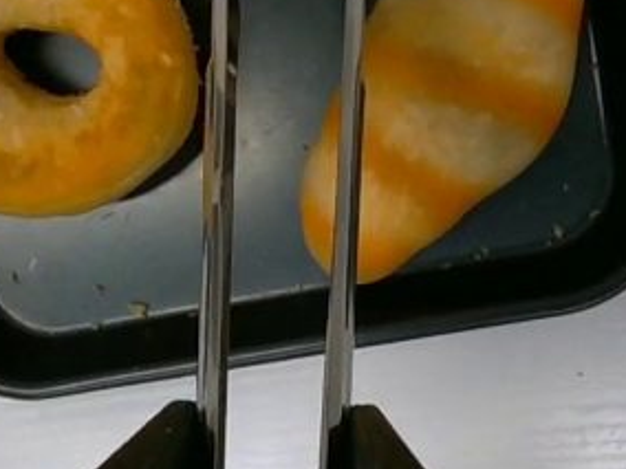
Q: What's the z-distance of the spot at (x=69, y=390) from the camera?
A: approx. 277 mm
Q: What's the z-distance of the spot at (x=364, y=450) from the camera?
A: approx. 117 mm
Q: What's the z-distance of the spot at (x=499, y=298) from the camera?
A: approx. 262 mm
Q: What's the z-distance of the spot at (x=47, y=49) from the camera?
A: approx. 280 mm
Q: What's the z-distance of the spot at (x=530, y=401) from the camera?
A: approx. 282 mm
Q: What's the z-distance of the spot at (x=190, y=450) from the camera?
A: approx. 133 mm
